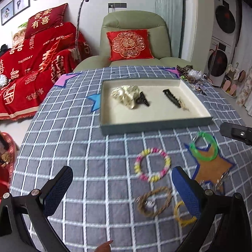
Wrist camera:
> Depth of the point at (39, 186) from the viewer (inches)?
6.8 inches
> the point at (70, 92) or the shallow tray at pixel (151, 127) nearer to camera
the shallow tray at pixel (151, 127)
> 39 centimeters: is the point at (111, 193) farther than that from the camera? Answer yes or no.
no
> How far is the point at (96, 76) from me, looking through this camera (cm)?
47.9 centimeters
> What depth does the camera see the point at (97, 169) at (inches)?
8.2 inches
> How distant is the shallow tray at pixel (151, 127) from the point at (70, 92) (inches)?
12.9 inches
